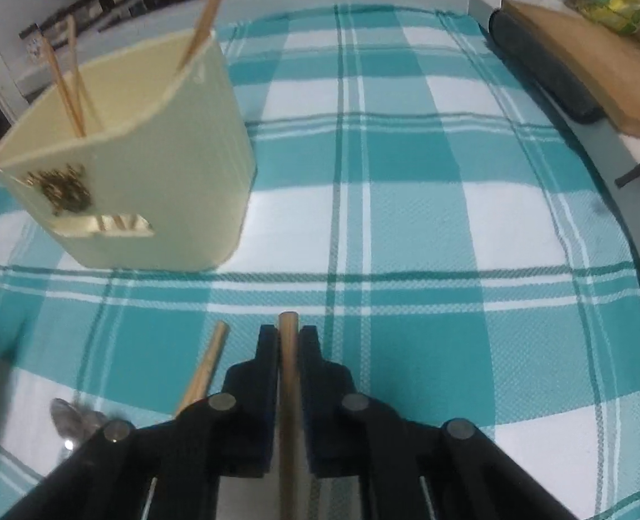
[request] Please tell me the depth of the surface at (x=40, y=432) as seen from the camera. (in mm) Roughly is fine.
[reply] 163
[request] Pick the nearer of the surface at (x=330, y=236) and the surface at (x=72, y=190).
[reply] surface at (x=72, y=190)
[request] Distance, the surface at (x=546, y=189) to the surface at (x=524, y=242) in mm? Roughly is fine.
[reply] 68
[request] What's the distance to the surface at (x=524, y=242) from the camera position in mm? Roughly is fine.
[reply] 215
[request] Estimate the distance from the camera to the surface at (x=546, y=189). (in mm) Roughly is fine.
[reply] 239
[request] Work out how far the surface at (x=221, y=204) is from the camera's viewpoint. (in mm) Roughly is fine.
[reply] 208
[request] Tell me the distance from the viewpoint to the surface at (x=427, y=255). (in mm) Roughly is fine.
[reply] 219
